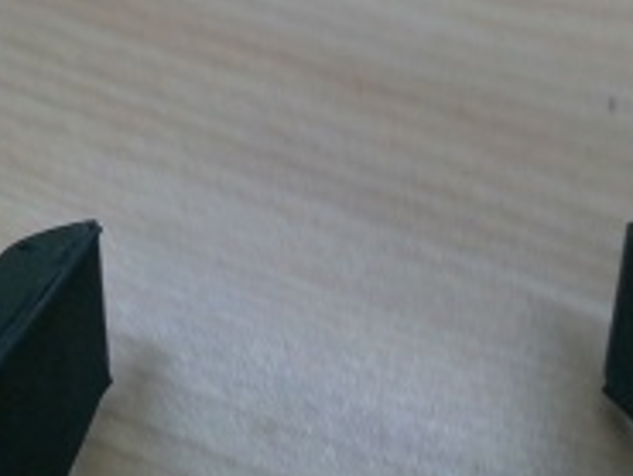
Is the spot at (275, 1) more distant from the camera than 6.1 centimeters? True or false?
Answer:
True
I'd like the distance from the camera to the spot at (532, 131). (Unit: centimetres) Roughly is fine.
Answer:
Approx. 13 centimeters
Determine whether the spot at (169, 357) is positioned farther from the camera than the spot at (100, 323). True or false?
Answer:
True
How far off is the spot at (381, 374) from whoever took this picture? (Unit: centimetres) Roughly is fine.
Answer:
Approx. 11 centimeters
